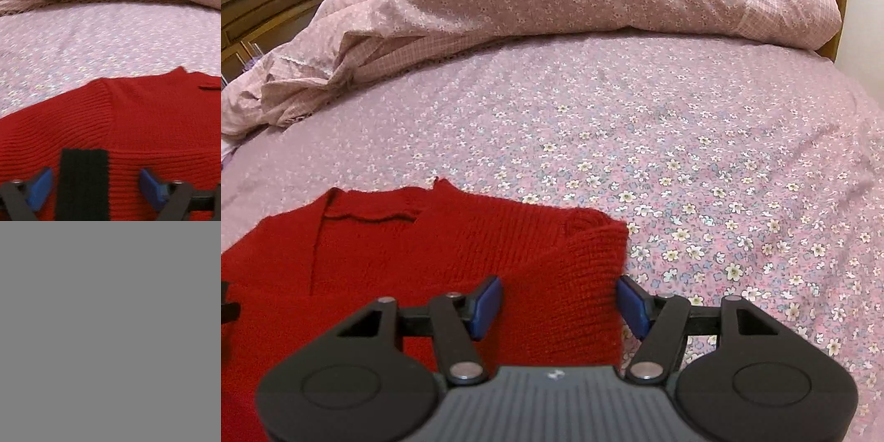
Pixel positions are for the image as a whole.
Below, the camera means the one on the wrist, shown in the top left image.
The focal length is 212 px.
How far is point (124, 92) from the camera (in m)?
0.225
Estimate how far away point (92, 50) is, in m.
0.319
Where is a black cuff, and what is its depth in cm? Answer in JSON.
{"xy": [83, 187], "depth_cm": 14.0}
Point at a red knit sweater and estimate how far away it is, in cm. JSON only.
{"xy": [182, 137], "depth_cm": 18.3}
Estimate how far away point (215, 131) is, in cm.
19.3
